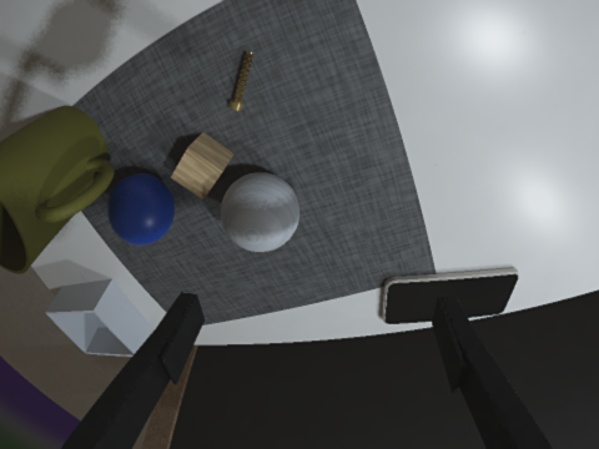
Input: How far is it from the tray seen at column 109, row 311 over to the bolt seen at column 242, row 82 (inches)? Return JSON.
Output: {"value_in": 11.6}
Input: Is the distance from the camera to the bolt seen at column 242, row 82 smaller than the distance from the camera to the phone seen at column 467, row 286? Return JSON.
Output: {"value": true}
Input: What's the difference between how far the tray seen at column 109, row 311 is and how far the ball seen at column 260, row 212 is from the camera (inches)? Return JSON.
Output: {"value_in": 4.9}
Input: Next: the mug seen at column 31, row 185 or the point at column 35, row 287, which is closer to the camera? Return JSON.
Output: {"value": "mug seen at column 31, row 185"}
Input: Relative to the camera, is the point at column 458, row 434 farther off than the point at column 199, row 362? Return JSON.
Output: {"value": false}
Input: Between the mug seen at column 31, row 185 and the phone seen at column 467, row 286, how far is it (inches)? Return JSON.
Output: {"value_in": 14.7}
